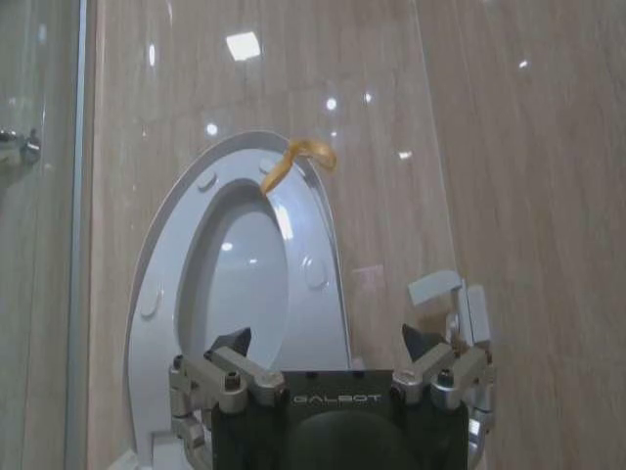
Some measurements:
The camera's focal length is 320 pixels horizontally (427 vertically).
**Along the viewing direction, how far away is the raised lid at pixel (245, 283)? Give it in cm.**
60.9

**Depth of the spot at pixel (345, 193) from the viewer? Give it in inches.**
35.8

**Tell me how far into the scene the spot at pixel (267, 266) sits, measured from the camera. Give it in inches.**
23.9

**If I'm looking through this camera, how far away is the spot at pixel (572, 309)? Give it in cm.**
40.8

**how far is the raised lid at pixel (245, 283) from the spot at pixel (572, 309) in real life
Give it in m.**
0.513

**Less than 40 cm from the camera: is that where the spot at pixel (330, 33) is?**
No.

